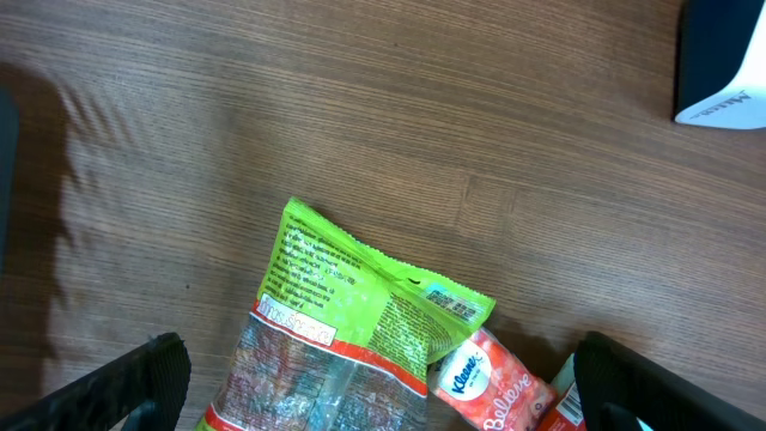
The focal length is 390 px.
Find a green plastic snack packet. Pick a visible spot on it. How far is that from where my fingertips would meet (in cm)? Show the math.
Where the fingertips would meet: at (380, 353), depth: about 9.5 cm
Green plastic snack packet: at (360, 316), depth: about 22.2 cm
Forward = object depth - fingertip depth = 22.2 - 9.5 = 12.7 cm
Right of the fingertips: about -1.2 cm
Down from the fingertips: about 2.4 cm
Distance = sqrt(forward^2 + right^2 + down^2) = sqrt(12.7^2 + (-1.2)^2 + 2.4^2) = 13.0 cm
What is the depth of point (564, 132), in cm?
28.9
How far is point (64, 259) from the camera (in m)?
0.235
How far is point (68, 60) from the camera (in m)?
0.238
